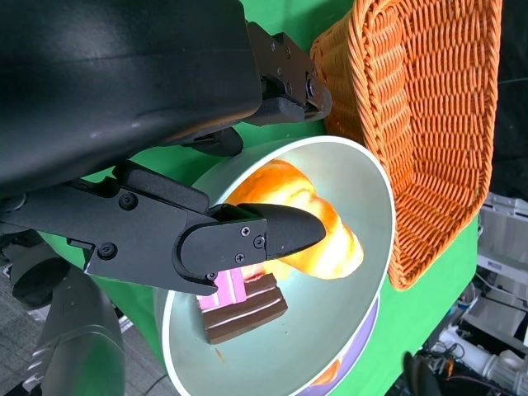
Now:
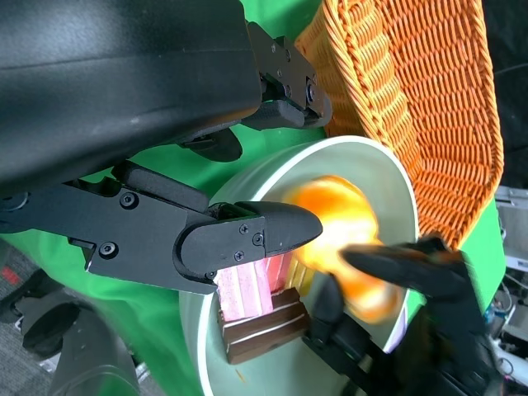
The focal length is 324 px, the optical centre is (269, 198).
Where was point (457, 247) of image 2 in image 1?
[430, 263]
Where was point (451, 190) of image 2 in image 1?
[435, 207]
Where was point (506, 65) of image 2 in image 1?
[514, 76]
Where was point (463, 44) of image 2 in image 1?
[474, 71]
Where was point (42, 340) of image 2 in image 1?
[32, 291]
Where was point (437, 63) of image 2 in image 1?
[446, 85]
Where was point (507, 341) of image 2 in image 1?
[464, 328]
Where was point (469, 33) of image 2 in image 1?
[483, 62]
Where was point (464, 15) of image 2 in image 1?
[482, 43]
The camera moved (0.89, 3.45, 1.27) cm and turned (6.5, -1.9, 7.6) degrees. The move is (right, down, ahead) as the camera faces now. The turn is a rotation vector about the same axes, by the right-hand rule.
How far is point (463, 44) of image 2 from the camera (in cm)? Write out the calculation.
Same point in image 1: (474, 71)
Lens distortion: small
Without the rotation = (474, 71) rotated by (-6.5, 1.9, -7.6) degrees = (464, 84)
Disparity in y = 84 - 44 = 40 px
Pixels from centre = 84 - 198 = -114 px
Depth = (focal length * move down - pixels from centre * move ahead) / disparity = (324 * 3.45 - (-114) * 1.27) / 40 = (1117.8 - (-144.78)) / 40 = 1262.58 / 40 = 31.6 cm
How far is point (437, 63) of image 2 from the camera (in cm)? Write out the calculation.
Same point in image 1: (446, 85)
Lens distortion: small
Without the rotation = (446, 85) rotated by (-6.5, 1.9, -7.6) degrees = (439, 101)
Disparity in y = 101 - 63 = 38 px
Pixels from centre = 101 - 198 = -97 px
Depth = (focal length * move down - pixels from centre * move ahead) / disparity = (324 * 3.45 - (-97) * 1.27) / 38 = (1117.8 - (-123.19)) / 38 = 1240.99 / 38 = 32.7 cm
